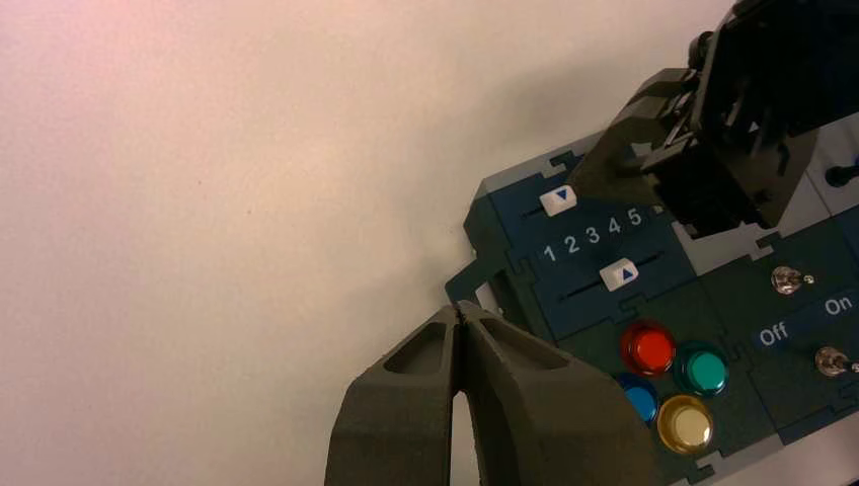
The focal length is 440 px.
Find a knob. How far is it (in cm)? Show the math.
Position in the image: (558, 200)
Endpoints: (543, 207), (574, 193)
Size in the image = √((574 - 543)² + (207 - 193)²) = 34 px
Physical size ≈ 2.1 cm
Distance = focal length · physical size / size in the image = 440 · 2.1 / 34 = 27.2 cm
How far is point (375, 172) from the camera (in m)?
0.368
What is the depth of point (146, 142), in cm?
37.0
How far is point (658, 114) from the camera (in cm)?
19.4
